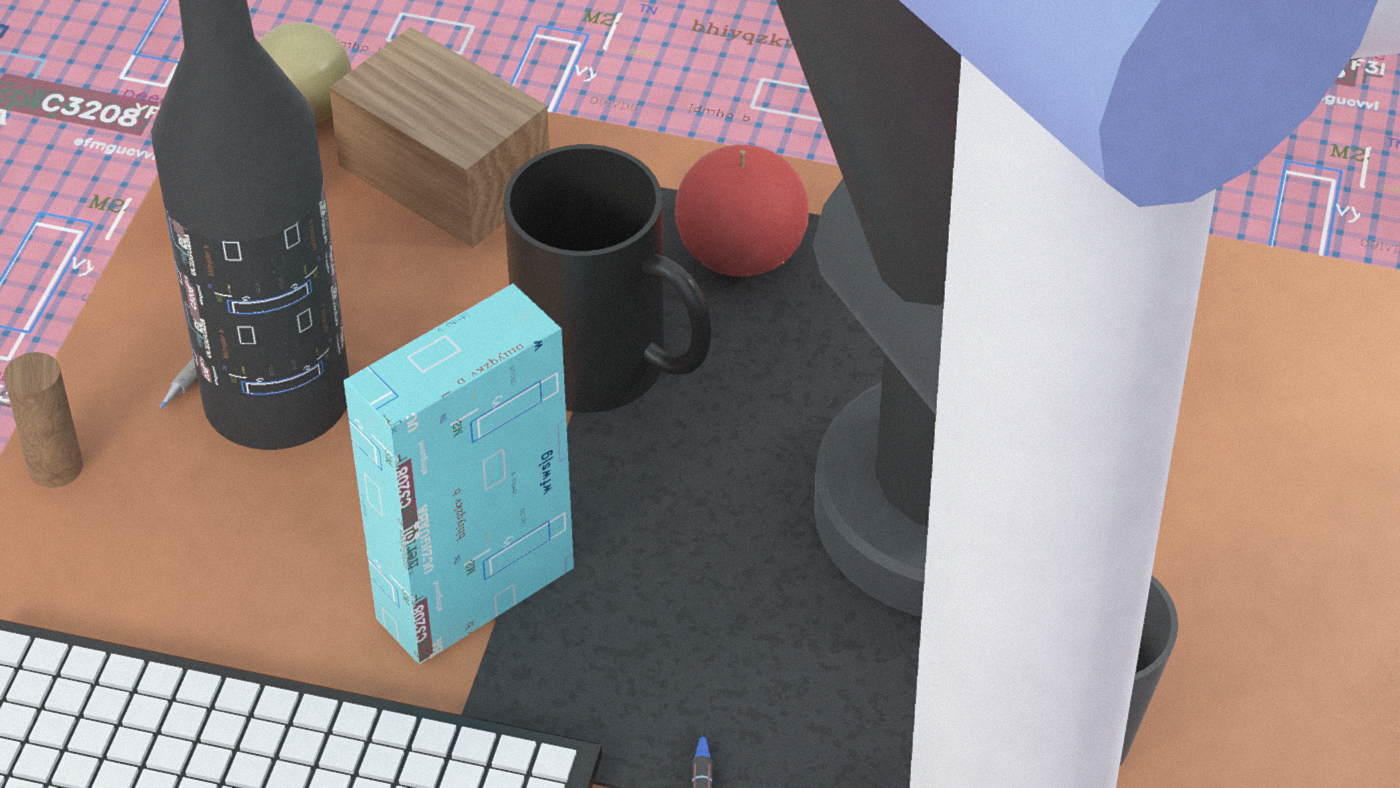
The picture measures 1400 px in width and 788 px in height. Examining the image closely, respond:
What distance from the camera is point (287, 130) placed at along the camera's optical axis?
1338 mm

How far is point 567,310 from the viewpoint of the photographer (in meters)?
1.43

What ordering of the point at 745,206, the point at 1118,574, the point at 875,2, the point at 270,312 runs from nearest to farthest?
the point at 1118,574 → the point at 875,2 → the point at 270,312 → the point at 745,206

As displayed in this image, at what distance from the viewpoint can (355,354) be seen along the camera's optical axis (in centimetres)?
151.6

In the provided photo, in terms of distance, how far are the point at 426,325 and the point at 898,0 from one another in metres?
0.50

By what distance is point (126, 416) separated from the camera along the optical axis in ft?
4.88

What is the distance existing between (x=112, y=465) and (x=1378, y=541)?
2.067ft

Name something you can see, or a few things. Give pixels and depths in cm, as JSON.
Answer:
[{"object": "cylinder", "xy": [43, 419], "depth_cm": 141.8}, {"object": "block", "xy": [436, 133], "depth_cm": 154.1}]

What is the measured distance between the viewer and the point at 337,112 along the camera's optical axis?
5.165 ft

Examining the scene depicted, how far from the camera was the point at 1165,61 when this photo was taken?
0.73 m

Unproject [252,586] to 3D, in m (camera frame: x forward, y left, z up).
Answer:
(1.415, 0.217, -0.093)

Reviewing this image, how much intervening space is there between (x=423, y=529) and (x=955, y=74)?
0.34 metres

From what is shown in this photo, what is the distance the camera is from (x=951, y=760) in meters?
1.03

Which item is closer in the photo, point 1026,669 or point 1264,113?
point 1264,113

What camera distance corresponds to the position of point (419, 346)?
128.2 centimetres

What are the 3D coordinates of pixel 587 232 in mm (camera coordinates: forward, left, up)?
(1493, 58, 83)

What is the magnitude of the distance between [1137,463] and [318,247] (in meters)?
0.60

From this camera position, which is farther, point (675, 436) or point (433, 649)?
point (675, 436)
